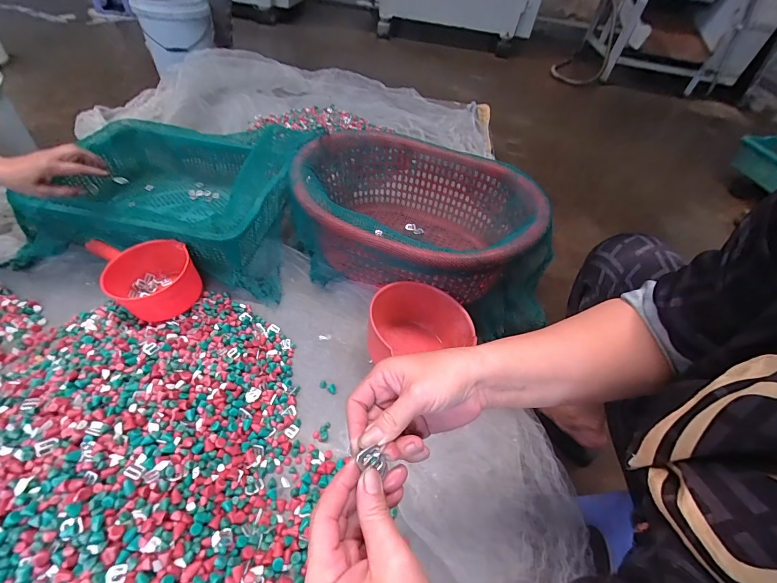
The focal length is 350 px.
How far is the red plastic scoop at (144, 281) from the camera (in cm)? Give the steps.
Opposite edges: (99, 281), (202, 281)
Actual span ≈ 20.0 cm
Apparent span = 202 − 99 = 103 px
Distance = focal length × actual span ÷ apparent span = 350 × 20.0 ÷ 103 = 68.0 cm
